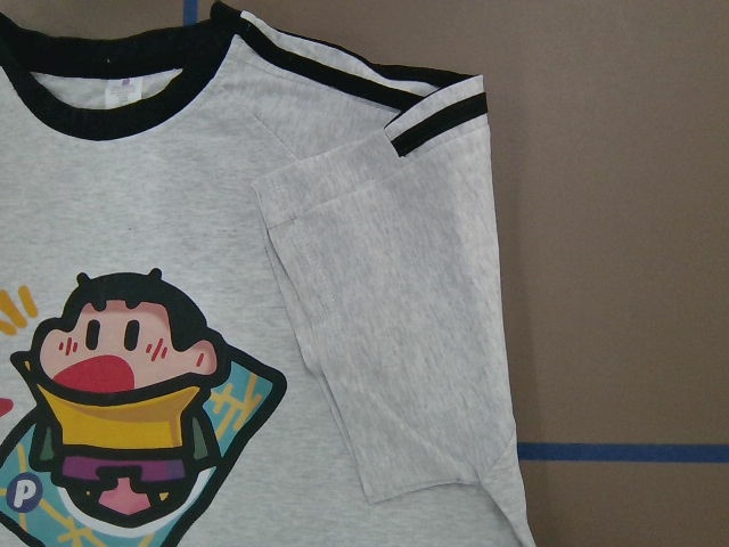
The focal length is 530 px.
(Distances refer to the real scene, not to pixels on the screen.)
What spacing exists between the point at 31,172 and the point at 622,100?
1.262 feet

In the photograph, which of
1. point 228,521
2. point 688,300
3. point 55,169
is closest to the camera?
point 688,300

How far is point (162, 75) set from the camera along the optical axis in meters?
0.352

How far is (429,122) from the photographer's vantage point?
29.9 cm

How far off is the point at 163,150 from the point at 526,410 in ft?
0.919

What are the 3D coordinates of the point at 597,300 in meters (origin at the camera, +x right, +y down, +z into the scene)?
(0.132, 0.016, 0.301)

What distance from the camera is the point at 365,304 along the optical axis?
1.030ft

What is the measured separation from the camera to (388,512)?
306 mm

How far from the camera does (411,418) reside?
0.303 m

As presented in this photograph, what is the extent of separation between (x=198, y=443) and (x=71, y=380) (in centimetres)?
9.7

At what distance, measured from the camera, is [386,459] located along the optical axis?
1.004 feet

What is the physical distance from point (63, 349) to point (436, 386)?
24.4 centimetres

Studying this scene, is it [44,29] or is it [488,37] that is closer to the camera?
[488,37]

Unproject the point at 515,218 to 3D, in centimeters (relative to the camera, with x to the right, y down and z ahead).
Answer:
(8.9, -3.2, 31.2)

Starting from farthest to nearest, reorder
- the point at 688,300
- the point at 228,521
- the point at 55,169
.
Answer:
the point at 55,169
the point at 228,521
the point at 688,300

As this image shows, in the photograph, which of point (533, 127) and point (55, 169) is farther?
point (55, 169)

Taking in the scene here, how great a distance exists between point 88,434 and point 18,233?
14.5cm

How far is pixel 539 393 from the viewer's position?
0.988 feet

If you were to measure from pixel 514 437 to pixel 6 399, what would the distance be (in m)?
0.325

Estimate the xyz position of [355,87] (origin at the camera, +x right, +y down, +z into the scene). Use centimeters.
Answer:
(-0.6, -11.4, 32.6)

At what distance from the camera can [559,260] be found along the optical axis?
0.306 meters

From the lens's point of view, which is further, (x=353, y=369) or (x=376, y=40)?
(x=376, y=40)

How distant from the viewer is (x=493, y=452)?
0.949 ft
